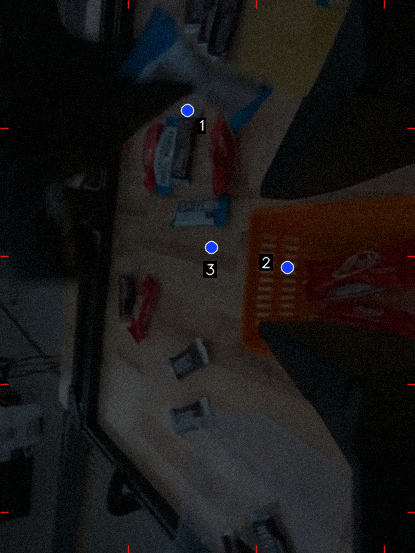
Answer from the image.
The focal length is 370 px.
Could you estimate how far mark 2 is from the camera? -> 316 mm from the camera.
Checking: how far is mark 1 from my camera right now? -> Roughly 455 mm from the viewpoint.
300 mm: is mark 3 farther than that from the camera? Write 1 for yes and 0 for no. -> 1
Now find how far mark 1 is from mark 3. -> roughly 173 mm
